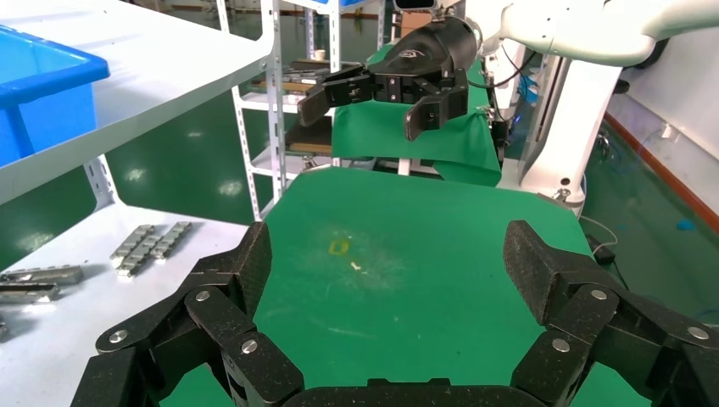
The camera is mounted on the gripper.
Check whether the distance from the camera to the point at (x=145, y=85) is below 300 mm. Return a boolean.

false

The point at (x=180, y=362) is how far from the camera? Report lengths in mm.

roughly 101 mm

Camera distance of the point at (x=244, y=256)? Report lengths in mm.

roughly 128 mm

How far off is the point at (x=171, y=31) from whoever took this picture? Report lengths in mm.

roughly 625 mm

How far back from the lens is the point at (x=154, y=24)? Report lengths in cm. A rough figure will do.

roughly 65 cm

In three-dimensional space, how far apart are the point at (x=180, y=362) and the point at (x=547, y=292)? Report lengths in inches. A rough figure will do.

roughly 4 in

